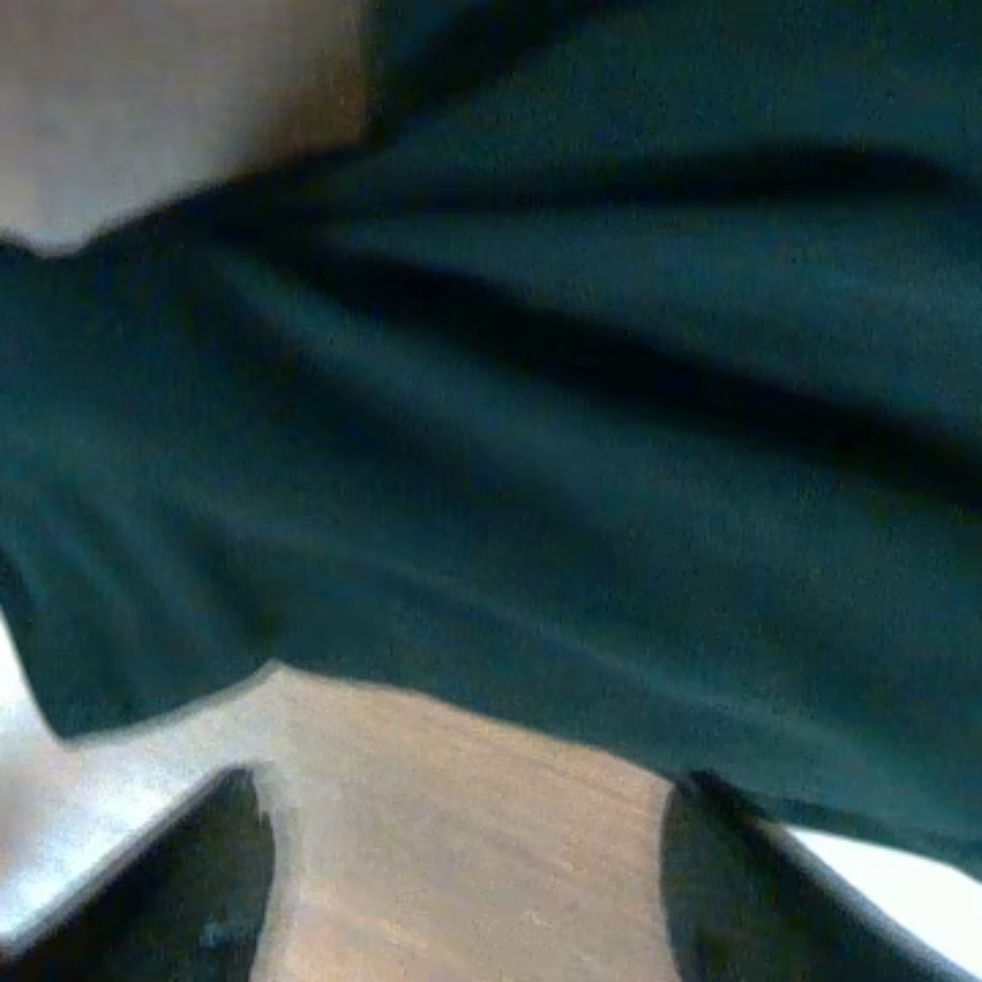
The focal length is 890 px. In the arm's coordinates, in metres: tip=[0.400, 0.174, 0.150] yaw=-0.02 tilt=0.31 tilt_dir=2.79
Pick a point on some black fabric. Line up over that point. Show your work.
Black fabric: at (664, 413)
Going straight down, the gripper lands at: (619, 472)
Error right in the picture: about 0.009 m
Error up in the picture: about 0.013 m
Picture right, in the arm's axes = (cos(yaw), sin(yaw)) = (cos(-0.02), sin(-0.02)) = (1.000, -0.020)
Picture up, in the arm's axes = (-sin(yaw), cos(yaw)) = (0.020, 1.000)
Move = error right * picture right + error up * picture up = 0.009 * (1.000, -0.020) + 0.013 * (0.020, 1.000) = (0.009, 0.013) m
Target = tip + move = (0.400, 0.174) + (0.009, 0.013) = (0.409, 0.187) m
Distance to move = sqrt(0.009^2 + 0.013^2) = 0.016 m
Lined up already (within 0.02 m)? 0.016 < 0.02, so yes
